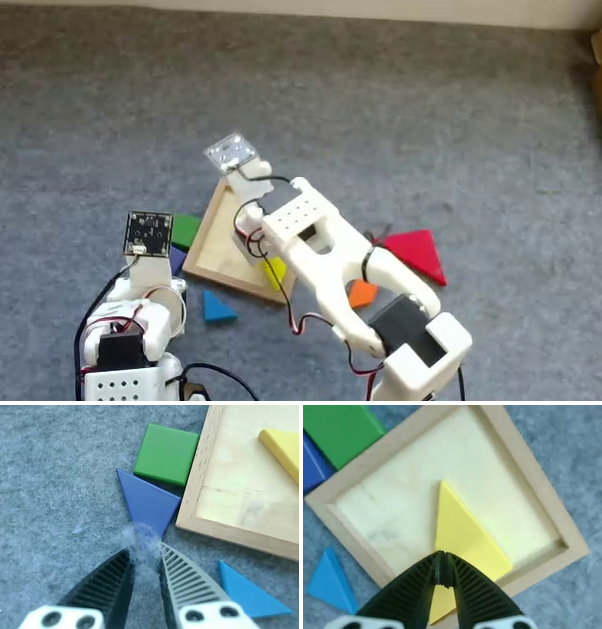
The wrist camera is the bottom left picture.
[request] The dark blue triangle @ (x=149, y=500) — depth, in cm? Just the number.
[reply] 13.1
[request] Need depth of the point at (x=226, y=618) from the camera. (in cm) Just the number.
[reply] 7.0
[request] Is the separation between the green square @ (x=167, y=453) and the camera under 21 cm? True or false?
[reply] true
[request] Check whether the distance from the camera to the point at (x=186, y=414) exceeds 19 cm. True or false?
[reply] false
[request] Compute the norm of the vector from the green square @ (x=167, y=453) to the dark blue triangle @ (x=149, y=500). (in cm) Just the number.
[reply] 3.2
[request] In this picture, how far from the camera is the point at (x=275, y=490), in cm? Just the number.
[reply] 12.8
